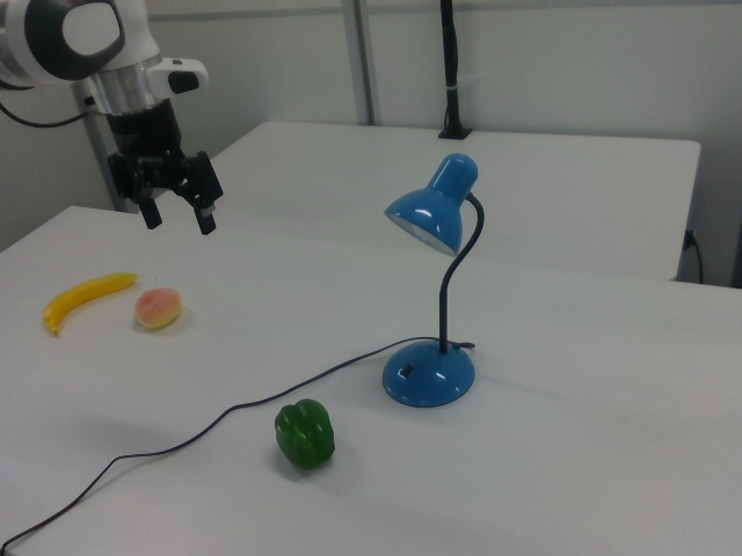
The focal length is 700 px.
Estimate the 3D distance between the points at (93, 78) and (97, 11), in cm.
9.5
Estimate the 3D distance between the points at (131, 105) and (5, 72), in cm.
13.0
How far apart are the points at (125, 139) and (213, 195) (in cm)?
11.7
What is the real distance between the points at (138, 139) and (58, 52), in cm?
15.3
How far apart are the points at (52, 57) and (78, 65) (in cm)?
2.5
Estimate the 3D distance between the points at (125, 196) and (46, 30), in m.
0.279
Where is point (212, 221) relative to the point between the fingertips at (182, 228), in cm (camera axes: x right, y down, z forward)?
4.6, -0.7, -3.0
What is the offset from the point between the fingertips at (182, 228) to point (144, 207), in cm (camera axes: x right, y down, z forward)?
-4.9, -2.7, -0.3
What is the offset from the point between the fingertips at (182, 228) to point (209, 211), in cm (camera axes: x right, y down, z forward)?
4.3, -1.9, -3.8
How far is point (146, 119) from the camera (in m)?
0.798
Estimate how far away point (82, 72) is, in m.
0.698
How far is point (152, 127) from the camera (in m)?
0.804
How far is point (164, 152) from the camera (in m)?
0.830
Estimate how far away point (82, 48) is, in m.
0.681
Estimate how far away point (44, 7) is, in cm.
65.3
